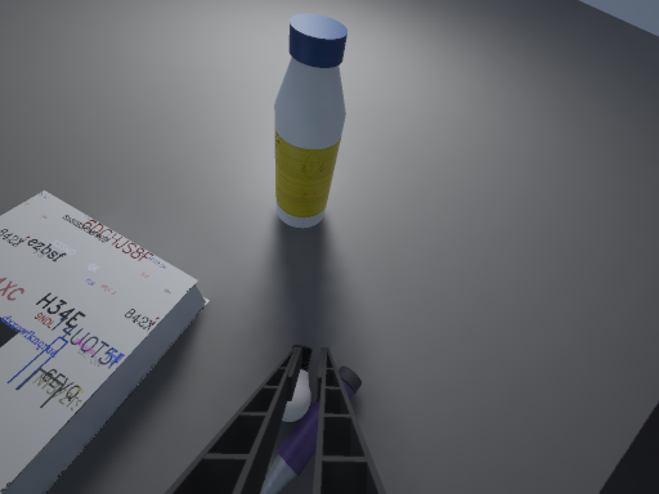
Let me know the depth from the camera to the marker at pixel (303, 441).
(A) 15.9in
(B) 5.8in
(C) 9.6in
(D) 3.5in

(B) 5.8in

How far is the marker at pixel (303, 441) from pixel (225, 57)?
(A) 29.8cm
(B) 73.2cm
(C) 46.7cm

(C) 46.7cm

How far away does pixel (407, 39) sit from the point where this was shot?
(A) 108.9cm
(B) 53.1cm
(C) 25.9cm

(B) 53.1cm

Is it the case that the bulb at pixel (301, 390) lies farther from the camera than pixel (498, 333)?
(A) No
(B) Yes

(A) No

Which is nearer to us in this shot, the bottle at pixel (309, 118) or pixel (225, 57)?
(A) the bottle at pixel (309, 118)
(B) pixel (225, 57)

(A) the bottle at pixel (309, 118)

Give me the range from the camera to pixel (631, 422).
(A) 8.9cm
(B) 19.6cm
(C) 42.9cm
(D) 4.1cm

(B) 19.6cm

